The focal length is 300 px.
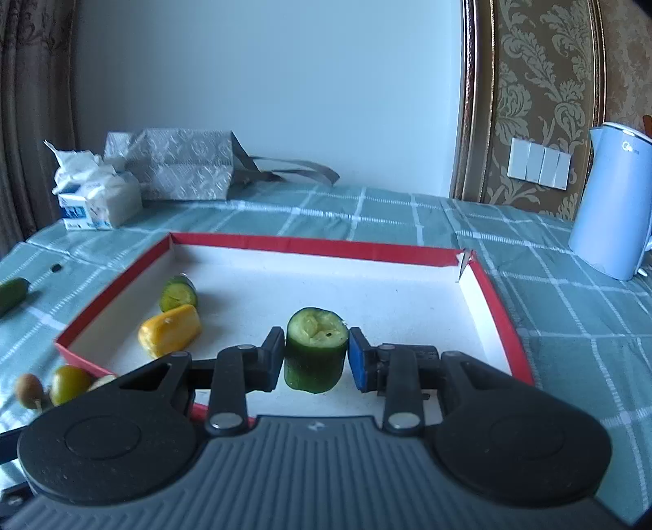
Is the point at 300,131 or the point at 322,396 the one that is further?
the point at 300,131

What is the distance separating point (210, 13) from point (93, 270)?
73.2 cm

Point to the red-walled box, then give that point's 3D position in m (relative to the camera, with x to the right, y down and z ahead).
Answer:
[318,246], at (0.003, -0.012, 0.298)

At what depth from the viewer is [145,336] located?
0.181m

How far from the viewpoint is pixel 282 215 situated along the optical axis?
0.444 m

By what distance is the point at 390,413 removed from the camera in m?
0.060

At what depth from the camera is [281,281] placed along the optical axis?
0.285 m

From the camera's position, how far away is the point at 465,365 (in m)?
0.077

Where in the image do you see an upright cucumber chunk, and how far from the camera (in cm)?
[316, 350], 12.5 cm

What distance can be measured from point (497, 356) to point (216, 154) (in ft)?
1.569

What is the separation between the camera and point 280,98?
0.670 meters

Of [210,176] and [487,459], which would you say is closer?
[487,459]

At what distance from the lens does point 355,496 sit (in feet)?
0.125

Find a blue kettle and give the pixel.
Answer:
(615, 204)

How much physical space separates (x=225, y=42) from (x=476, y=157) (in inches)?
26.69

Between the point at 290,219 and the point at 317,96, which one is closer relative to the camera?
the point at 290,219

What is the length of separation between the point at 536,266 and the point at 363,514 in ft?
1.333

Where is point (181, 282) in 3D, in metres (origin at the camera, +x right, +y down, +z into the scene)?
(-0.107, 0.019, 0.228)

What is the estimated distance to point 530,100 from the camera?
473mm

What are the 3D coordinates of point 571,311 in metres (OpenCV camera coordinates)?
(0.281, 0.057, 0.242)
